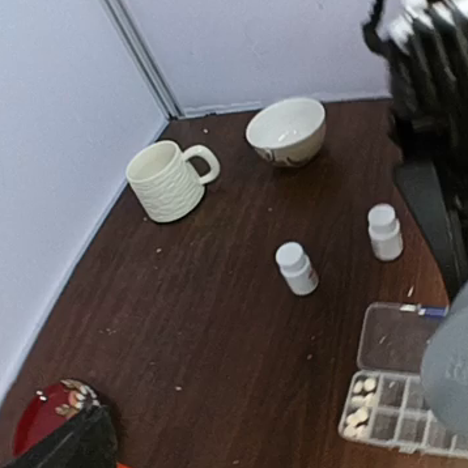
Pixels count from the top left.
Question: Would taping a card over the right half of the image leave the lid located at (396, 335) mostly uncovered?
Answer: no

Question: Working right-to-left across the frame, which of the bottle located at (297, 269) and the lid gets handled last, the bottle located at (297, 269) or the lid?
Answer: the bottle

